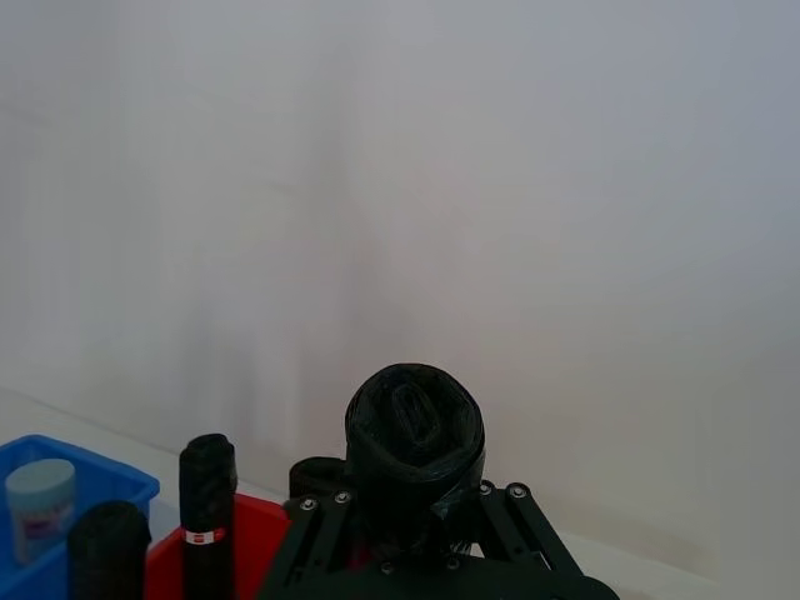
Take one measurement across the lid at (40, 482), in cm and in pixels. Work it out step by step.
Actual size ≈ 4.4 cm
Edge pixels: (40, 460), (40, 510)
Apparent size = 510 - 460 = 50 px
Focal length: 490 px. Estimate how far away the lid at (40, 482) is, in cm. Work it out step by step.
Depth = focal length * actual size / apparent size = 490 * 4.4 / 50 = 43.1 cm
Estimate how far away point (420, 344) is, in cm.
46.6
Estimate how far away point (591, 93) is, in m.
0.370
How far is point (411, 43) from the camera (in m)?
0.410
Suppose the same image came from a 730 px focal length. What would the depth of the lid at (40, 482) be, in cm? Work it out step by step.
Depth = focal length * actual size / apparent size = 730 * 4.4 / 50 = 64.2 cm
